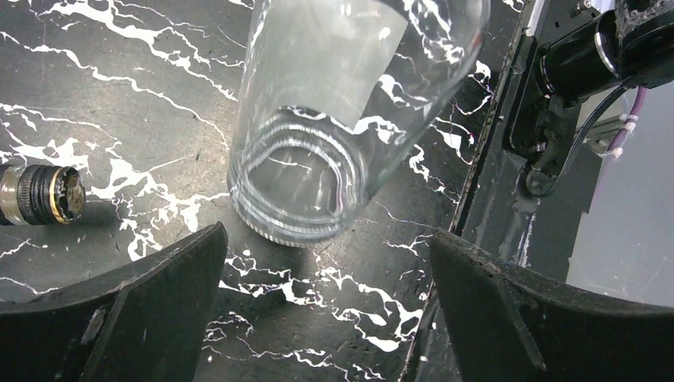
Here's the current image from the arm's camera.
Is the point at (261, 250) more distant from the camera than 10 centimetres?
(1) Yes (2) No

(1)

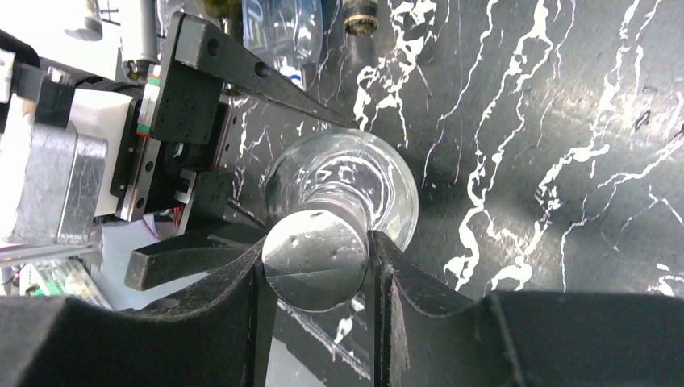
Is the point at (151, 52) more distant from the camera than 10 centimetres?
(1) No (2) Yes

(2)

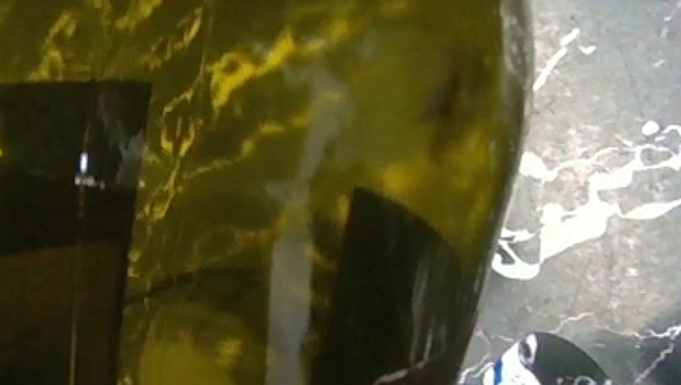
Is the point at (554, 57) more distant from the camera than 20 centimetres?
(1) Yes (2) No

(1)

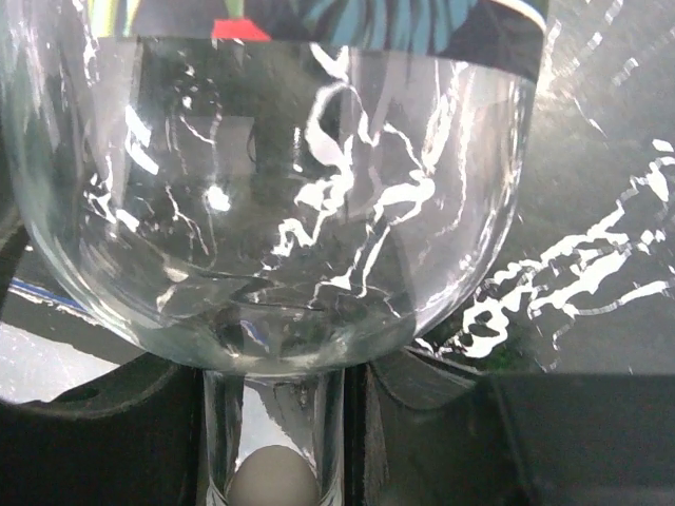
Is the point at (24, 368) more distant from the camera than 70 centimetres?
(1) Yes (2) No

(2)

